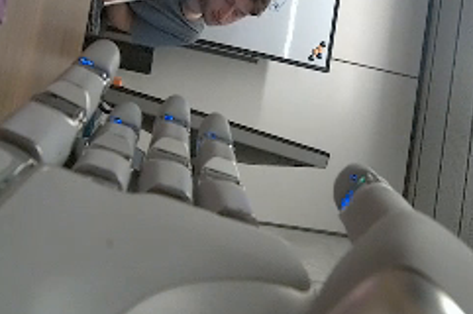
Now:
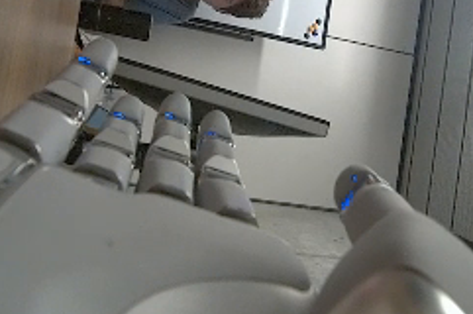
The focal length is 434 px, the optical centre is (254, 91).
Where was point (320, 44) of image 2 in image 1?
[325, 66]
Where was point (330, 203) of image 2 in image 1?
[332, 223]
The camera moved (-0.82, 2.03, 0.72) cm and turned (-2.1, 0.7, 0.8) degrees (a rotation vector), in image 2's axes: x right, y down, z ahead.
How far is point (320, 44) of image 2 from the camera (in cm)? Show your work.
Same point in image 1: (325, 66)
Lens distortion: small
With the camera's turn undone = (325, 66) rotated by (2.1, -0.7, -0.8) degrees = (319, 49)
Shift in y = 49 − 44 = 5 px, too small to triangulate
Depth by eye ≈ 215.5 cm
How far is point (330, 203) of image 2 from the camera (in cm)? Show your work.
Same point in image 1: (332, 223)
Lens distortion: small, but non-square pixels can throw off triangulation
Depth by eye ≈ 242.2 cm
